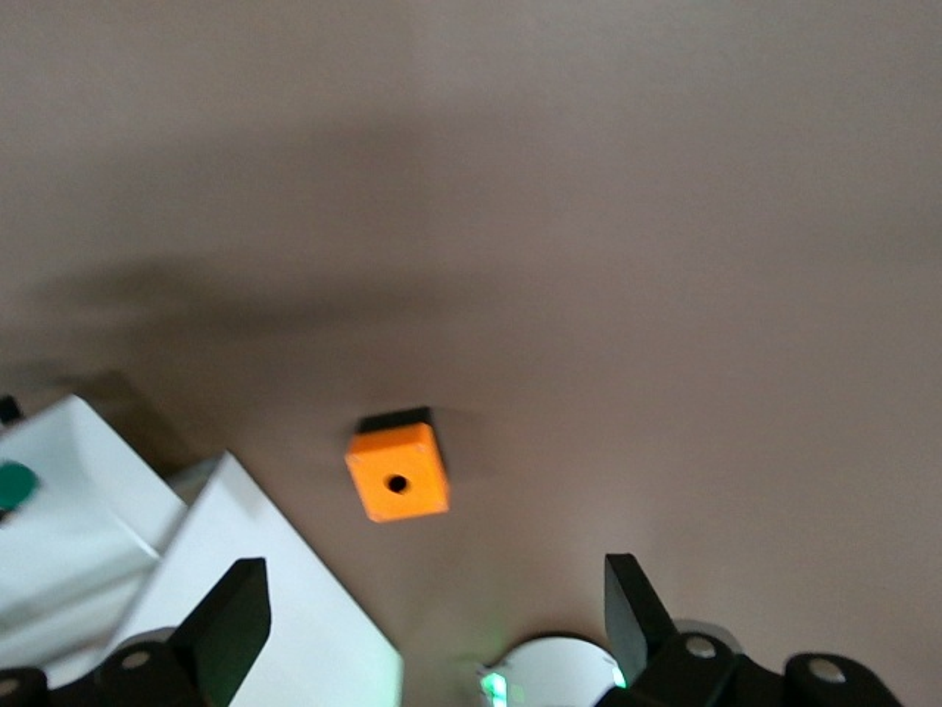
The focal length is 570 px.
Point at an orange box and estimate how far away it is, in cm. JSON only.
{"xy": [393, 455], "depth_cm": 50.1}
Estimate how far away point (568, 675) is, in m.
0.652
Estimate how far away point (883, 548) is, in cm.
62.8
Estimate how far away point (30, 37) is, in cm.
41.4
